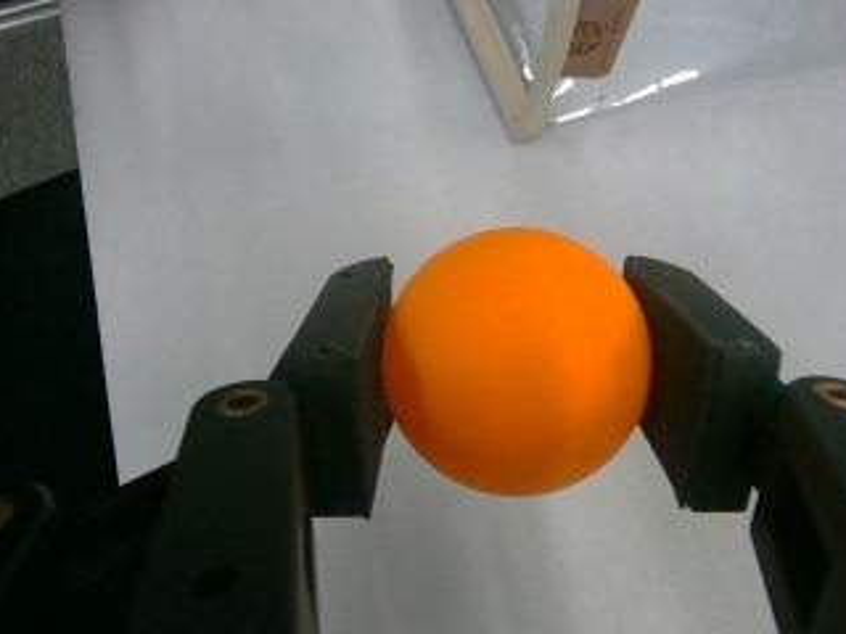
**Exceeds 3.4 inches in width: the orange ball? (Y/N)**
N

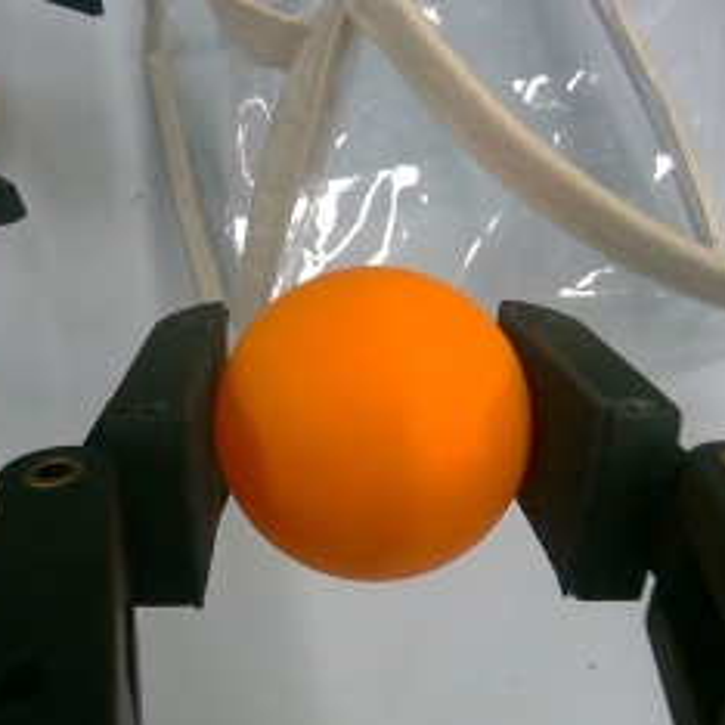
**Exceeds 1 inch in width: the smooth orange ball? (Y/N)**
Y

